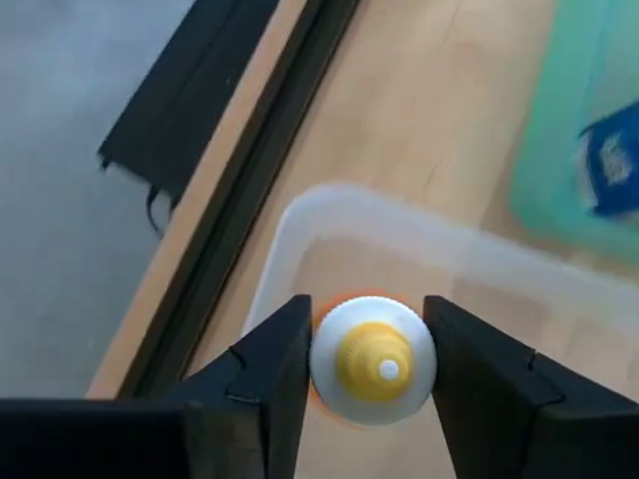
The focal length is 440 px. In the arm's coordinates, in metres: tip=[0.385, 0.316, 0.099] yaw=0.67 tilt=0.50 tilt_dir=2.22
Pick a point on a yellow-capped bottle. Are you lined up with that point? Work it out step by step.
Yellow-capped bottle: at (372, 362)
Where the gripper would land: (365, 314)
Error right in the picture: about -0.002 m
Error up in the picture: about -0.009 m
Picture right, in the arm's axes = (cos(yaw), sin(yaw)) = (cos(0.67), sin(0.67)) = (0.784, 0.621)
Picture up, in the arm's axes = (-sin(yaw), cos(yaw)) = (-0.621, 0.784)
Move = error right * picture right + error up * picture up = -0.002 * (0.784, 0.621) + (-0.009) * (-0.621, 0.784) = (0.004, -0.008) m
Target = tip + move = (0.385, 0.316) + (0.004, -0.008) = (0.389, 0.308) m
Distance to move = sqrt(0.004^2 + (-0.008)^2) = 0.009 m
Lined up (within 0.02 m)? 0.009 < 0.02, so yes
